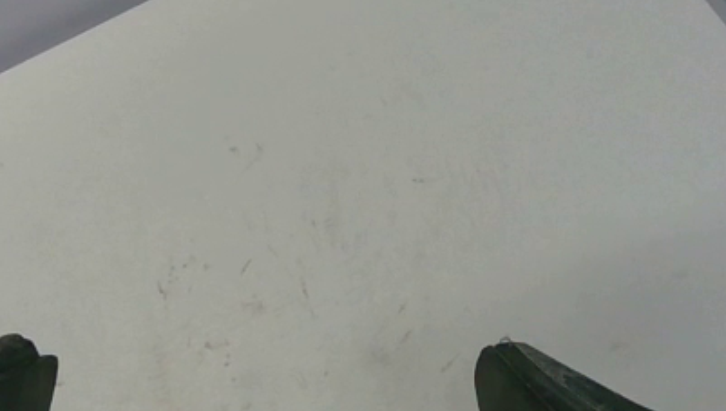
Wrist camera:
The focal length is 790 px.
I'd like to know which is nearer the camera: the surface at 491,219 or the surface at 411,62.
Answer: the surface at 491,219
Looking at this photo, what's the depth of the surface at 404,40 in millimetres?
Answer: 497 millimetres
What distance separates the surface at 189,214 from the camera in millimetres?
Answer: 469 millimetres
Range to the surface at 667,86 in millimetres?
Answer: 435 millimetres
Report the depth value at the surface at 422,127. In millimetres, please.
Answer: 459 millimetres
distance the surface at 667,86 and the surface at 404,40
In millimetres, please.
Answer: 152 millimetres
